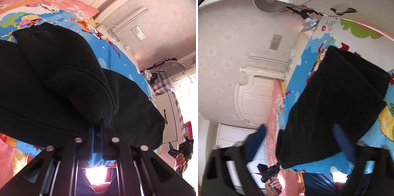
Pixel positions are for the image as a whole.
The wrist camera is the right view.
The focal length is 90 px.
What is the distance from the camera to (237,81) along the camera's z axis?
1112mm

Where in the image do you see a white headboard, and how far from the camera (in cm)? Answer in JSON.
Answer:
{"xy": [255, 98], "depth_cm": 135.0}

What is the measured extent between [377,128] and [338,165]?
0.145m

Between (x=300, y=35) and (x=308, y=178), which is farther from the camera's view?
(x=300, y=35)

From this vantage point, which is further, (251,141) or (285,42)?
(285,42)

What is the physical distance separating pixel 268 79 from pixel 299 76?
723mm

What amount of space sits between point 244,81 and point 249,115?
2.783 ft

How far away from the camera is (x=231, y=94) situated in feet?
4.142

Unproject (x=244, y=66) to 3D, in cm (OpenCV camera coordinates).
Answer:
(-63.9, -38.5, 96.4)

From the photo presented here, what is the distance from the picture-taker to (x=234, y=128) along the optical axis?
83.59 inches

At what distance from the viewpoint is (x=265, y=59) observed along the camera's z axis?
0.872 meters

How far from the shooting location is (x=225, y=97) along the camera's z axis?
128.7cm

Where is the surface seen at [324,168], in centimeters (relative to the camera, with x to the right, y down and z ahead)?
(8.8, 22.4, 22.2)

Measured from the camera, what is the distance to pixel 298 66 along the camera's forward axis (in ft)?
1.823

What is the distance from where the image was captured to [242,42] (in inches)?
28.97

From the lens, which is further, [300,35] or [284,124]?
[300,35]

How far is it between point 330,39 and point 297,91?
1.047 feet

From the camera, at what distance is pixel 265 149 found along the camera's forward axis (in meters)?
2.121
